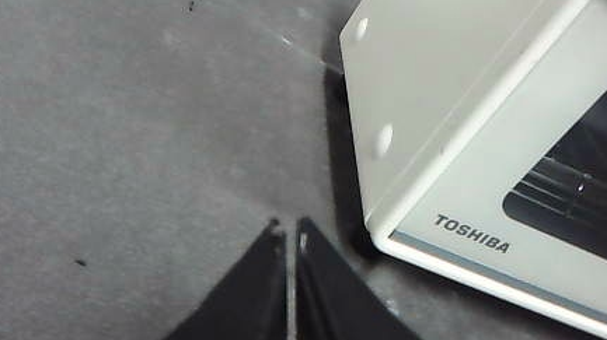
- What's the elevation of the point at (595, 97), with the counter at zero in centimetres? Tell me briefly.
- Measured up from the counter, the point at (595, 97) is at 13.7 cm.
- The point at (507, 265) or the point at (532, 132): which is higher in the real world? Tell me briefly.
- Of the point at (507, 265) and the point at (532, 132), the point at (532, 132) is higher.
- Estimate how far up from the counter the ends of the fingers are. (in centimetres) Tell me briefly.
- The fingertips are 12.2 cm off the counter.
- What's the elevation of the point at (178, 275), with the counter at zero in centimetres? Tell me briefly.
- Measured up from the counter, the point at (178, 275) is at 0.0 cm.
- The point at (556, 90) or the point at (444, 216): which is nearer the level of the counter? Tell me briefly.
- The one that's lower is the point at (444, 216).
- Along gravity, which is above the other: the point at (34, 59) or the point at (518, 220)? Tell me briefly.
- The one that's higher is the point at (518, 220).
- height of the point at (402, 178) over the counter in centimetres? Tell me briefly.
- Relative to the counter, the height of the point at (402, 178) is 6.1 cm.
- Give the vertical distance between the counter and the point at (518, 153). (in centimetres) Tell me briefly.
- The point at (518, 153) is 10.0 cm above the counter.
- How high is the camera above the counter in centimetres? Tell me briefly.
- The camera is 20.5 cm above the counter.
